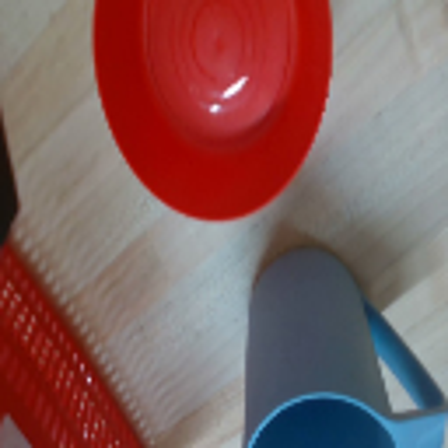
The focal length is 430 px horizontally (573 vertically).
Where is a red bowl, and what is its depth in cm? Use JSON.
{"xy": [215, 106], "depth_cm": 25.2}
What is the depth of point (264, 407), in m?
0.19
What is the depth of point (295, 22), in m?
0.23
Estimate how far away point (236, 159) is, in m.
0.25
